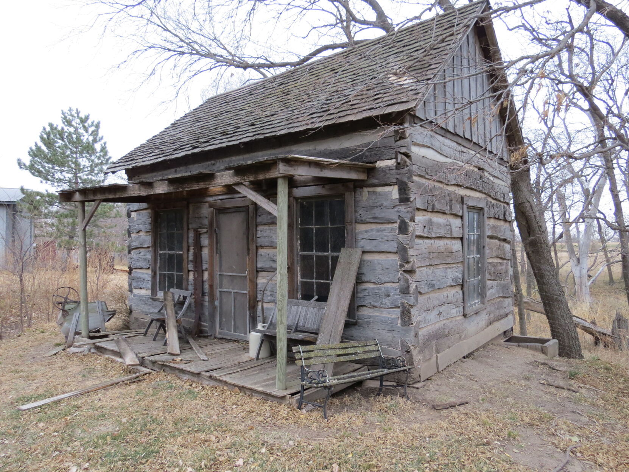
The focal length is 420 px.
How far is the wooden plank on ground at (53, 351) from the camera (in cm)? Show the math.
Opposite edges: (45, 356), (65, 345)
Actual size: about 36.7 cm
Size in the image = sqrt((65 - 45)^2 + (356 - 345)^2) = 23 px
Distance from the camera = focal length * actual size / size in the image = 420 * 36.7 / 23 = 670.2 cm
